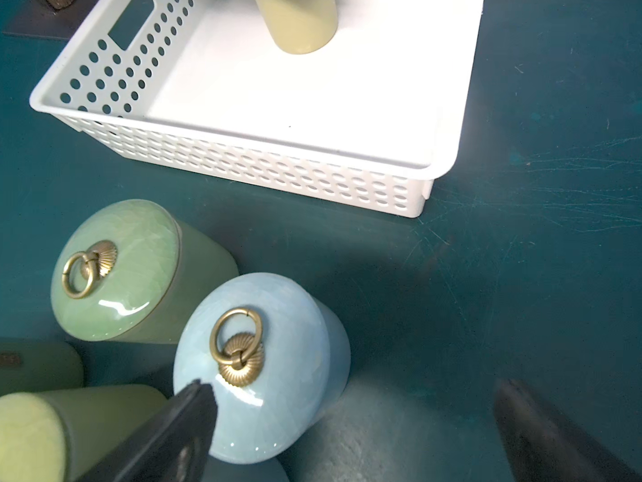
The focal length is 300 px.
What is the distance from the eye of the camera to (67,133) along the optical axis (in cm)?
37.2

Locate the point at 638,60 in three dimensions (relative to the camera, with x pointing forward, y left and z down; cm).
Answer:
(25.2, -29.9, -15.8)

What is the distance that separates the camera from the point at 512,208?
23.6 centimetres

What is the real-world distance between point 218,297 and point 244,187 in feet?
0.494

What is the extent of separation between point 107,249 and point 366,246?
176 millimetres

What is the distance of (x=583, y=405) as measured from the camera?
186 millimetres

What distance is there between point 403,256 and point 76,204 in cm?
33.3

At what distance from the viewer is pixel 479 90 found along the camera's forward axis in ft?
0.908

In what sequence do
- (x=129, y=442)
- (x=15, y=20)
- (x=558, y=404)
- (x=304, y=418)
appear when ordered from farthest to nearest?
1. (x=15, y=20)
2. (x=558, y=404)
3. (x=304, y=418)
4. (x=129, y=442)

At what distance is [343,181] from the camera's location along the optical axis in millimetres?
224

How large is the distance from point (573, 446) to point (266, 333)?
0.122 metres

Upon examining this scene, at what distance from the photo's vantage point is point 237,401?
0.480 feet

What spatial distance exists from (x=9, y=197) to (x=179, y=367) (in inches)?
13.32

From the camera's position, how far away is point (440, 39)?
30.8 centimetres

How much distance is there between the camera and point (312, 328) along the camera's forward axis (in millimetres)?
158

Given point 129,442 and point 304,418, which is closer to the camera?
point 129,442

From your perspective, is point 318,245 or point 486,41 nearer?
point 318,245

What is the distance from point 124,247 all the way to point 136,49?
24.5cm

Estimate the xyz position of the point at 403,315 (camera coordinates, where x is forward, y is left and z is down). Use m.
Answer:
(0.229, -0.065, 0.053)

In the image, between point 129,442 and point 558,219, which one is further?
point 558,219

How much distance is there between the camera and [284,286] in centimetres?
16.6

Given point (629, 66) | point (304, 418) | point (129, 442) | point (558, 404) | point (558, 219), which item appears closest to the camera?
point (129, 442)

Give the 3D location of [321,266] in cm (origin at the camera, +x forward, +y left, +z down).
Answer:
(25.6, -0.2, 2.0)
